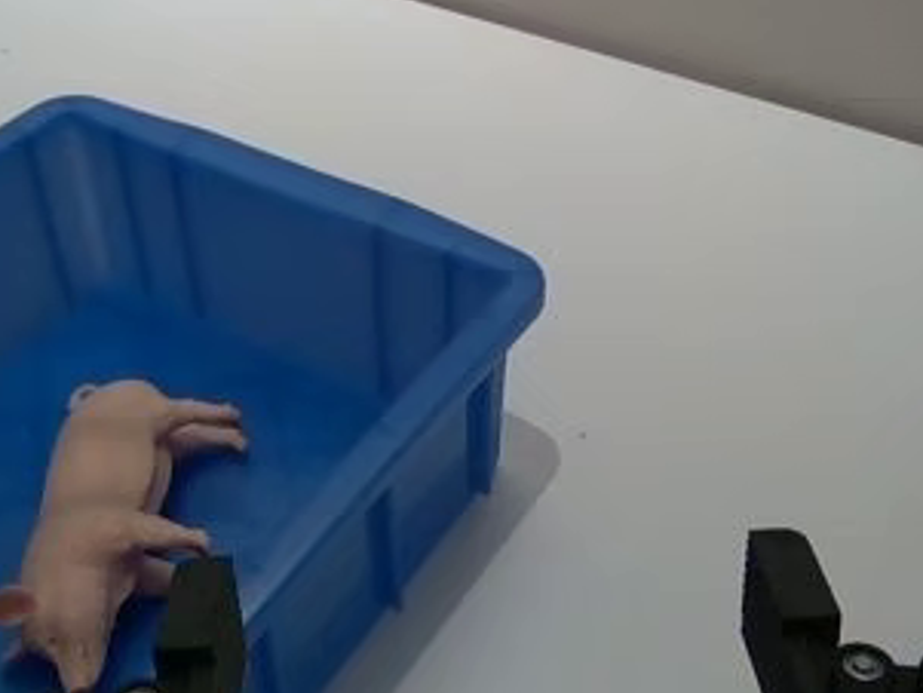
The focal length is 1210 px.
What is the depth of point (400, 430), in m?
0.275
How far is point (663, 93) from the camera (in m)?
0.526
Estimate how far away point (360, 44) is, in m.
0.556
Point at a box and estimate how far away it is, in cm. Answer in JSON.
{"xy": [436, 286], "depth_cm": 33.4}
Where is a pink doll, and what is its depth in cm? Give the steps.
Location: (111, 501)
Edge pixels: (59, 675), (170, 396)
Span in the image = sqrt((170 - 59)**2 + (675 - 396)**2) = 300 px
True span ~ 8.2 cm
Distance from the camera = focal length * true span / span in the image = 1210 * 8.2 / 300 = 33.1 cm
